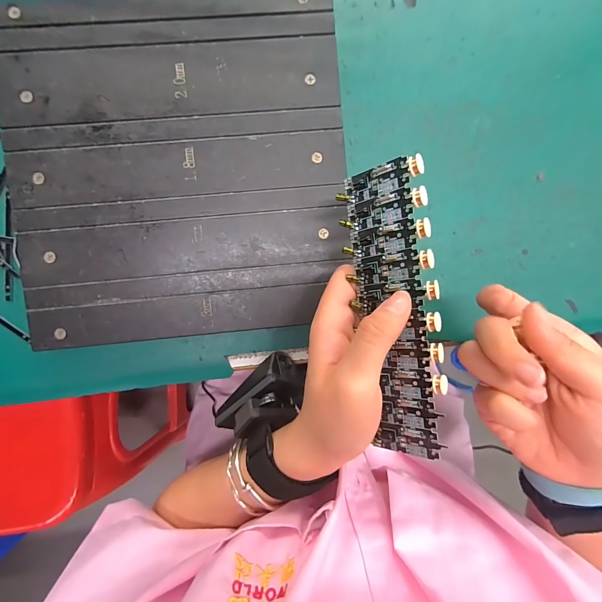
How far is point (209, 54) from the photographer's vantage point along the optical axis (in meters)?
0.211

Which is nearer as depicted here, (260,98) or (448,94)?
(260,98)

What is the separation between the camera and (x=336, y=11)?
234 mm

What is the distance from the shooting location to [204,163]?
0.698 feet

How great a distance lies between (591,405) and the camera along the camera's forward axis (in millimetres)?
159

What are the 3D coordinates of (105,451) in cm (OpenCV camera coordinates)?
(-33.9, 26.2, 50.9)

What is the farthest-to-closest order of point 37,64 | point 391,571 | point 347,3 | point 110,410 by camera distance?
point 110,410 → point 347,3 → point 37,64 → point 391,571

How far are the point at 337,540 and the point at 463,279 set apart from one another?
20.4 cm

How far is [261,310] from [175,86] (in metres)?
0.162

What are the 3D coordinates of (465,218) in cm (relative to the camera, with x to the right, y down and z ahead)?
(12.7, -6.4, 24.8)

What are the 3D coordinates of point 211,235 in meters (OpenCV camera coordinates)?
(-0.063, -0.045, 0.214)

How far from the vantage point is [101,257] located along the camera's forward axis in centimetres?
20.5

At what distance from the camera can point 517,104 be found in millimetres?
249

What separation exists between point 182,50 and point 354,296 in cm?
20.1

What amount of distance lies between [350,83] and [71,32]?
0.191m

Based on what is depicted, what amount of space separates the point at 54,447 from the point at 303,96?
56.6cm

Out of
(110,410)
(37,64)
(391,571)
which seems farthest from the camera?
(110,410)

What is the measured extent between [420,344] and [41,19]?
0.313 metres

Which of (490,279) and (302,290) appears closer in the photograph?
(302,290)

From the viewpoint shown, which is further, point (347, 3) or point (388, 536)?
point (347, 3)

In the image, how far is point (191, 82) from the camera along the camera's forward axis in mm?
211

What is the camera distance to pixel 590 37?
0.253 m

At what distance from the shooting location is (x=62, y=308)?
0.204 metres
